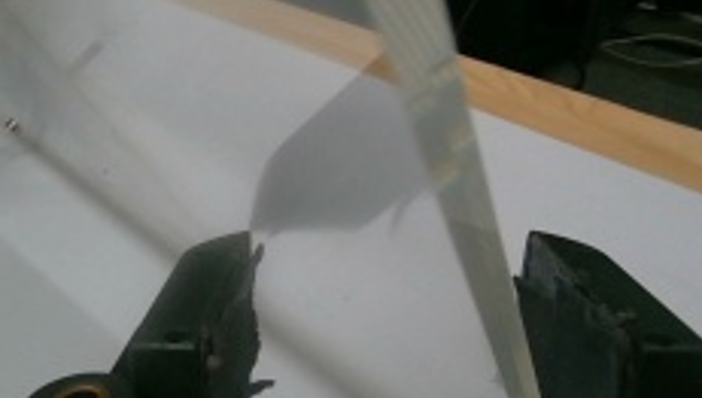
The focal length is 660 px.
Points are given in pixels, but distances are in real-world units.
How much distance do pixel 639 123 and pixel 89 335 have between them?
0.315m

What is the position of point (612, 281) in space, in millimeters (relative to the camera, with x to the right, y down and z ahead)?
(34, 11, 86)

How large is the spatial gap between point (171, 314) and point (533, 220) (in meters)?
0.230

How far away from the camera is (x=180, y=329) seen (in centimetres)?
7.4

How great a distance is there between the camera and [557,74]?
1.821 meters

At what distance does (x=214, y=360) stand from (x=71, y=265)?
0.724 feet

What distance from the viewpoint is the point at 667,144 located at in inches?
14.49

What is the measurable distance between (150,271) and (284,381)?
8.2cm

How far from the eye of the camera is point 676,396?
0.072 m

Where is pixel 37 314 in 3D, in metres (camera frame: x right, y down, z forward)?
(-0.121, 0.045, 0.247)

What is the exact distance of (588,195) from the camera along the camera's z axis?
0.298 metres

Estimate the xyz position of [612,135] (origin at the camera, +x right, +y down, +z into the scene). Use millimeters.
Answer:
(145, -35, 378)

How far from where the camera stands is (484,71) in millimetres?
448

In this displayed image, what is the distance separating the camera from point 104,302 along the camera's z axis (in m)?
0.251

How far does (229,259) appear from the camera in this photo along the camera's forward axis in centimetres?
9.2

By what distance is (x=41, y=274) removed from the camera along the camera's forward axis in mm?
266
